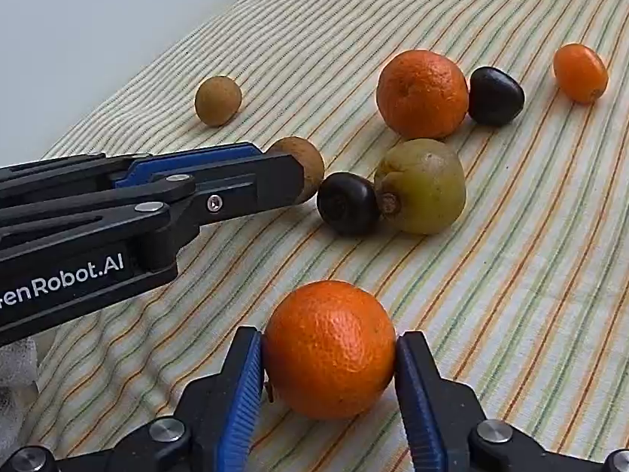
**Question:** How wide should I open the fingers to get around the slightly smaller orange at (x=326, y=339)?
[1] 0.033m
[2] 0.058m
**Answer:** 1

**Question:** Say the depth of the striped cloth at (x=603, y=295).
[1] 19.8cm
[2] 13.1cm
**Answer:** 2

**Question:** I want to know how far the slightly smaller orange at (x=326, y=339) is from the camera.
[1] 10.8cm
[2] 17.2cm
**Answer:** 1

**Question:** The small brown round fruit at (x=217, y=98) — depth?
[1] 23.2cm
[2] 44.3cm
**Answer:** 1

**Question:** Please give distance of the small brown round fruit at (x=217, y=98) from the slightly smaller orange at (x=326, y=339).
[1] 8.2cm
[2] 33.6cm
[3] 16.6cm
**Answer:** 3

